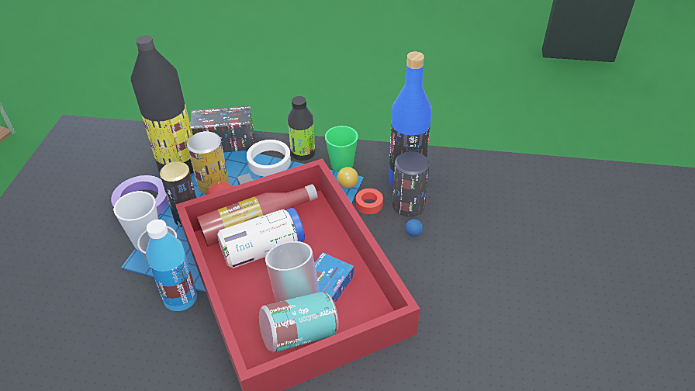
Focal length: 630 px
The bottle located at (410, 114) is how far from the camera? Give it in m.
~1.18 m
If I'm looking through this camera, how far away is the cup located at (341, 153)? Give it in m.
~1.31 m
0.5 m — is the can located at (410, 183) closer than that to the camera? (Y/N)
N
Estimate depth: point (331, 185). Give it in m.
~1.22 m
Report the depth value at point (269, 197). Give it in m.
~1.21 m
